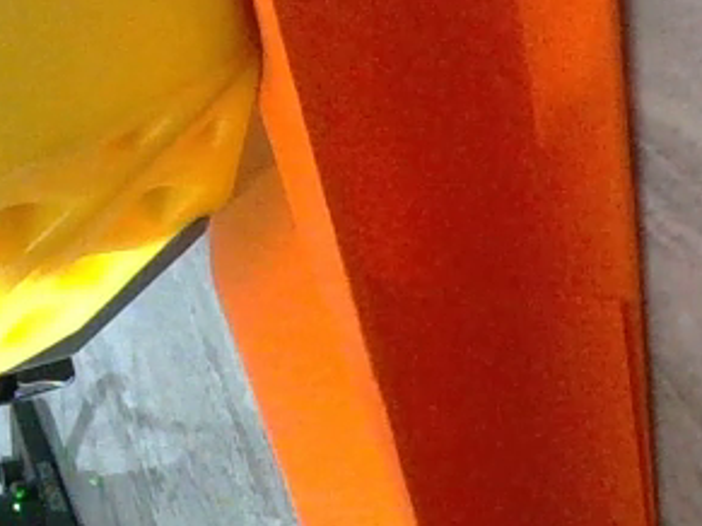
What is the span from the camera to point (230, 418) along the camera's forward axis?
18.7cm

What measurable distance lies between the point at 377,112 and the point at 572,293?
2.6cm

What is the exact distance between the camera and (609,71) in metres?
0.077

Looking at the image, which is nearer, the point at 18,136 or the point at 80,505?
the point at 18,136

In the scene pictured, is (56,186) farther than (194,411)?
No

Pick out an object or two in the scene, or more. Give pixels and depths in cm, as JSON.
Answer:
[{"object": "paper", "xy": [452, 59], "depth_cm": 8.8}]

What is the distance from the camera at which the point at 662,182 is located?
0.076m

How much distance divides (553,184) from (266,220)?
54 mm

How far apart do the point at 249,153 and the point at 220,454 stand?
0.096m

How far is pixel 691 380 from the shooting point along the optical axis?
7.4cm

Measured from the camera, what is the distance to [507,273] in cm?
8.7

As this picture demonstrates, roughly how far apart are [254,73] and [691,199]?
0.045 metres

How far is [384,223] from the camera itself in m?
0.091

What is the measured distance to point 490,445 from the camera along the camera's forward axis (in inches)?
3.55

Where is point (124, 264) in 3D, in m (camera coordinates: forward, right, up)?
(0.120, -0.028, 0.000)

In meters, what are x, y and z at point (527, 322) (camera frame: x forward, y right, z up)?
(0.086, 0.016, -0.005)

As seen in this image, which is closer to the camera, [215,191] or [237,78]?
[237,78]

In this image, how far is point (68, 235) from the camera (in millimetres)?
101
